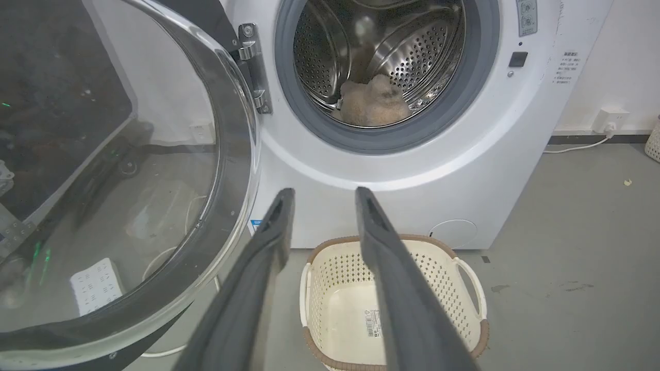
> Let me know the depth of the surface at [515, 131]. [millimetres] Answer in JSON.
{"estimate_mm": 429}
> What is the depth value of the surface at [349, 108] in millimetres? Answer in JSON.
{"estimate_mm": 686}
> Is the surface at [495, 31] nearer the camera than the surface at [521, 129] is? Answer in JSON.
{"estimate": true}
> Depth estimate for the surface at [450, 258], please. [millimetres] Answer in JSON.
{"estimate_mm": 494}
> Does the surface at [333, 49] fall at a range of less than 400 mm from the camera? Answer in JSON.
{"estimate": false}
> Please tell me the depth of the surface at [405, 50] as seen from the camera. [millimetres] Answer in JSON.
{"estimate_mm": 704}
